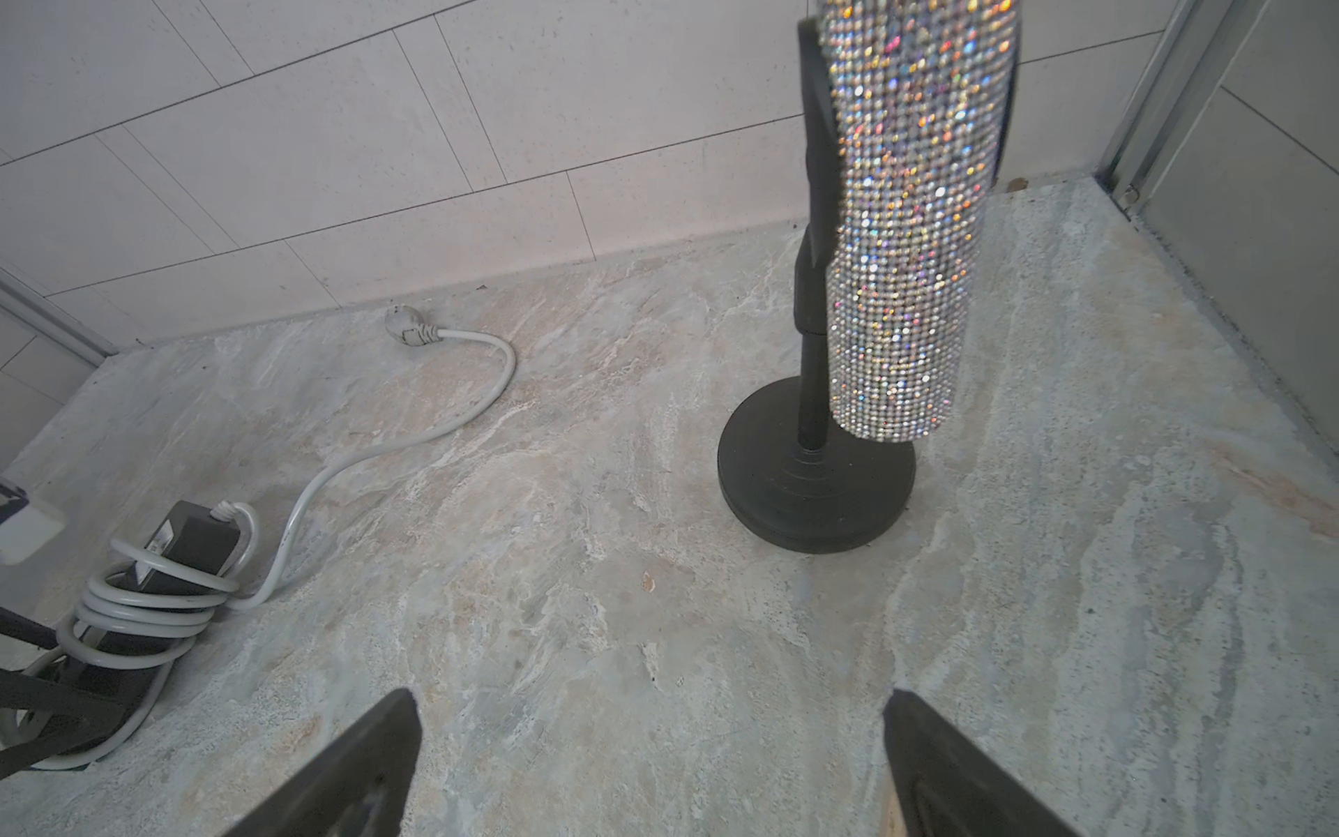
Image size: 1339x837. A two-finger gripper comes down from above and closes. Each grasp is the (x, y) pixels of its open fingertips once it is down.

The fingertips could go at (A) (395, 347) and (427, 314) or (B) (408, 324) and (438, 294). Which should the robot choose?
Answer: A

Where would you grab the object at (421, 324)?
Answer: [[405, 349], [428, 312]]

